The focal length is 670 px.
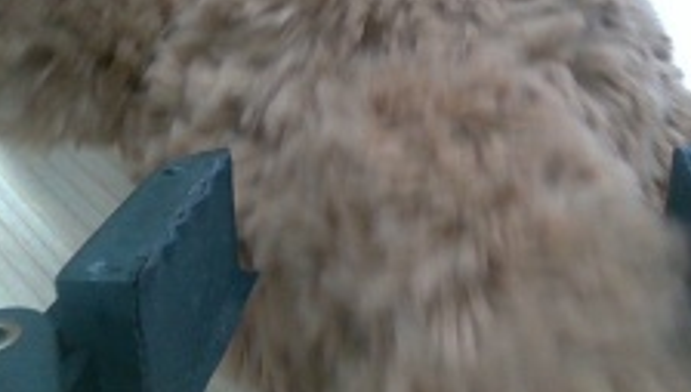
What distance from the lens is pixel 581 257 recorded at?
0.081 metres

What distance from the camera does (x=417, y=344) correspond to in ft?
0.261

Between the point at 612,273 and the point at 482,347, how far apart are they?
0.019 metres

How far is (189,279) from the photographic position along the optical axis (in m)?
0.082

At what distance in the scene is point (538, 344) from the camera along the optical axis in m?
0.078

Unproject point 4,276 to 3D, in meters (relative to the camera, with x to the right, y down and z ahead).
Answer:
(-0.102, 0.024, 0.210)

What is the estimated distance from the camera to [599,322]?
0.078m

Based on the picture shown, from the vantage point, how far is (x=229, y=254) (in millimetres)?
94

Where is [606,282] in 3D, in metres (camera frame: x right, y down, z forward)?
(0.032, 0.010, 0.080)

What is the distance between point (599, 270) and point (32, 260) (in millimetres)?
185

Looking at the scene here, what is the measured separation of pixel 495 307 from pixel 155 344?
0.126 feet

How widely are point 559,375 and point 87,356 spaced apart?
0.167ft

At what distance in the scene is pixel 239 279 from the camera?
9.6 centimetres

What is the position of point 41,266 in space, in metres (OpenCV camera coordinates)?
(-0.093, 0.021, 0.214)

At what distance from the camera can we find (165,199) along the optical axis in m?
0.086

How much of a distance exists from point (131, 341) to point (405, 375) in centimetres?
3.0

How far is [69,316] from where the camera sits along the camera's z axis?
71 millimetres
